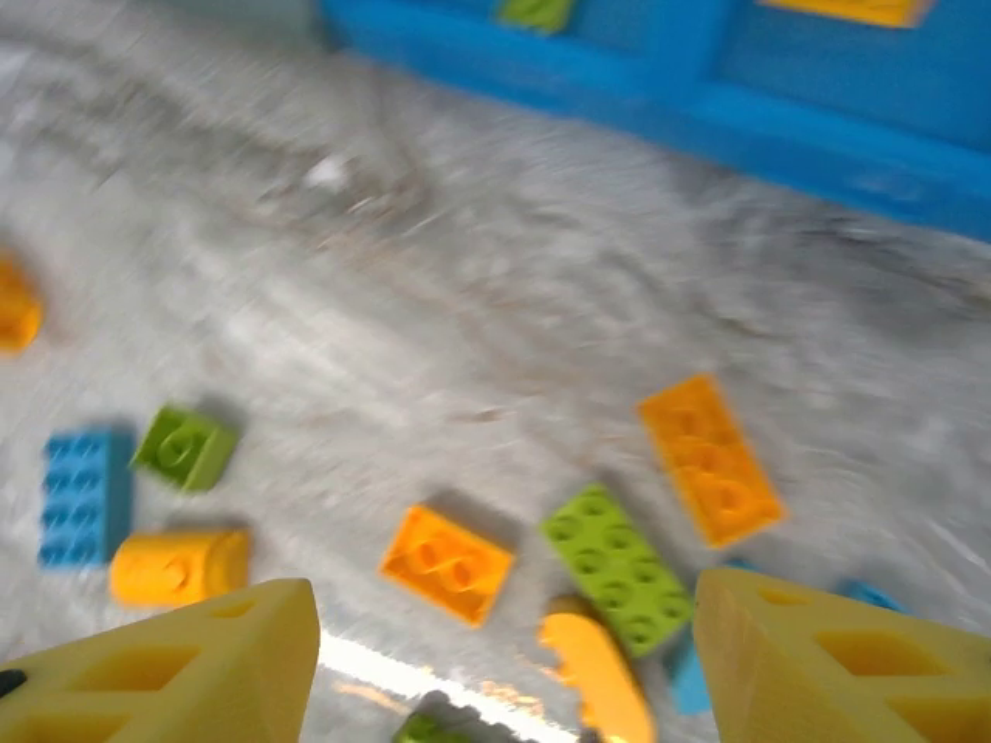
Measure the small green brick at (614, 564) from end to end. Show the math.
Actual size ≈ 6.3 cm
Edges: (568, 503), (668, 636)
Size in pixels = √((668 − 568)² + (636 − 503)²) = 166 px
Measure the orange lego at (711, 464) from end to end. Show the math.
Actual size ≈ 6.4 cm
Edges: (670, 389), (750, 534)
Size in pixels = √((750 − 670)² + (534 − 389)²) = 166 px
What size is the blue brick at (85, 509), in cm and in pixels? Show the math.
Actual size ≈ 6.2 cm
Edges: (83, 566), (90, 428)
Size in pixels = √((90 − 83)² + (566 − 428)²) = 138 px
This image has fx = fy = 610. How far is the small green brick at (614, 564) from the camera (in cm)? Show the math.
Distance from the camera = focal length × actual size / size in pixels = 610 × 6.3 / 166 = 23.2 cm
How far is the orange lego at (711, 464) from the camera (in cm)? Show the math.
Distance from the camera = focal length × actual size / size in pixels = 610 × 6.4 / 166 = 23.5 cm
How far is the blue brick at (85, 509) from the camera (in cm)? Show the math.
Distance from the camera = focal length × actual size / size in pixels = 610 × 6.2 / 138 = 27.4 cm
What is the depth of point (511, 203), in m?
0.292
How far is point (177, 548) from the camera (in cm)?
25.9
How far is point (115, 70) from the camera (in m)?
0.341
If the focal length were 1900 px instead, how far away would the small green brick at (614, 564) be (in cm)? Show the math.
Distance from the camera = focal length × actual size / size in pixels = 1900 × 6.3 / 166 = 72.1 cm
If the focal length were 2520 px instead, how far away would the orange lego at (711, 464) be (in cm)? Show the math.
Distance from the camera = focal length × actual size / size in pixels = 2520 × 6.4 / 166 = 97.2 cm
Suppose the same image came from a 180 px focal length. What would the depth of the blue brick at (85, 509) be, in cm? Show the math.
Distance from the camera = focal length × actual size / size in pixels = 180 × 6.2 / 138 = 8.1 cm
